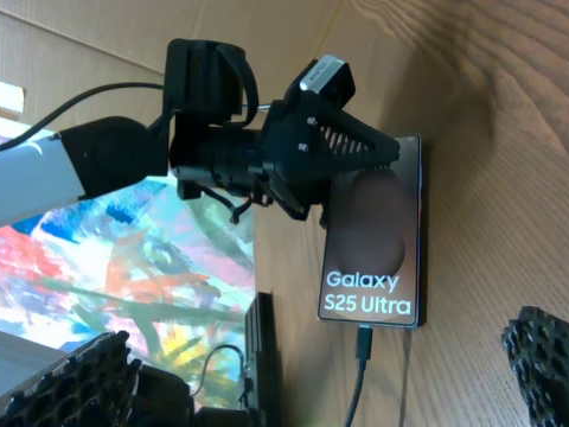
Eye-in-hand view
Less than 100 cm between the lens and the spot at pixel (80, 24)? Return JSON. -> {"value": true}
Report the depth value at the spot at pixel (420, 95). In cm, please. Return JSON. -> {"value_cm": 34.9}
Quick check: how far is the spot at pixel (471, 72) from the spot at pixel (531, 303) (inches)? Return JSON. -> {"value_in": 7.2}
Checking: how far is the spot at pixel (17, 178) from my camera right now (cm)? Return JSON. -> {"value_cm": 29.0}
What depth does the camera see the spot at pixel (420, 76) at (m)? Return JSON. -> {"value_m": 0.358}
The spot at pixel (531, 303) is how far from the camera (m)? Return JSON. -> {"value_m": 0.194}
